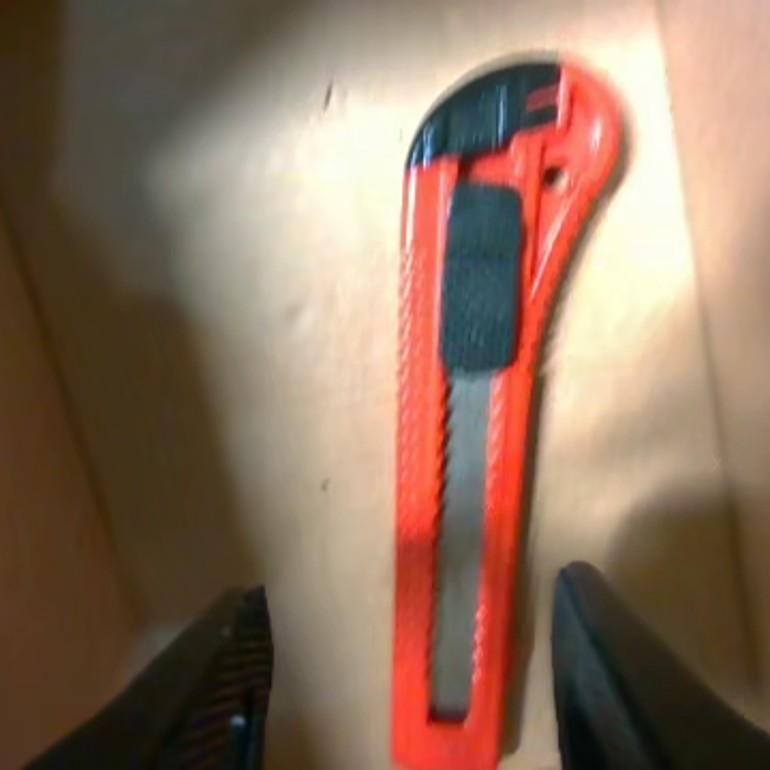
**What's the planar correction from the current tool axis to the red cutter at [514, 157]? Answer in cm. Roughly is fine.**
It's 2 centimetres right and 6 centimetres up.

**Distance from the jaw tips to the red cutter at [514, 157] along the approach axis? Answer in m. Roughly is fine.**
Still 0.05 metres.

